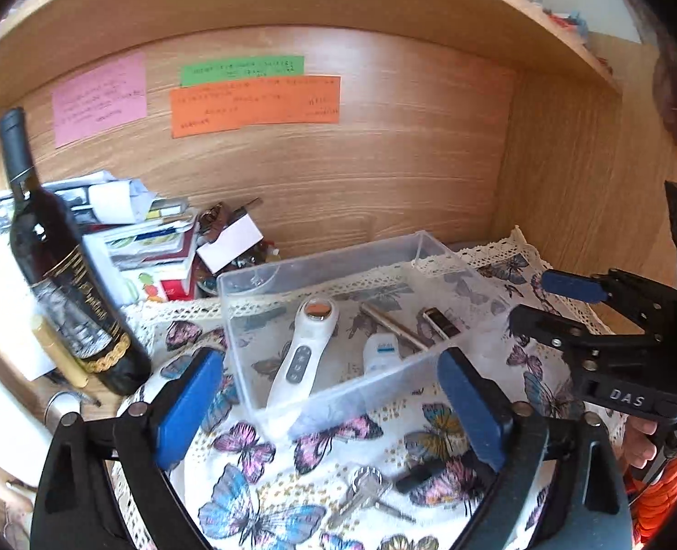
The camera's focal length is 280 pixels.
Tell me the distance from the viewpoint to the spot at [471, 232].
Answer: About 50.4 cm
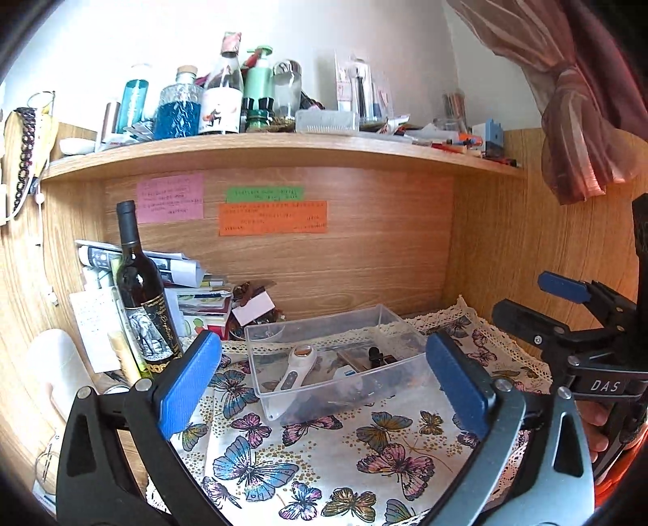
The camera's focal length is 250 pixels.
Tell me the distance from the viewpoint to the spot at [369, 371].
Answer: About 28.1 cm
